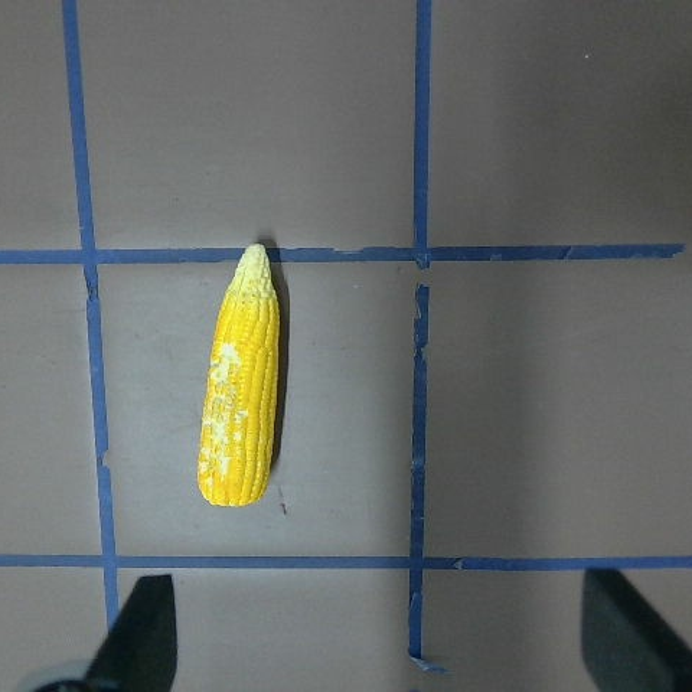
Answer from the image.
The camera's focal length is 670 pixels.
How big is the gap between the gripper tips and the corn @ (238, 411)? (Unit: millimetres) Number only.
311
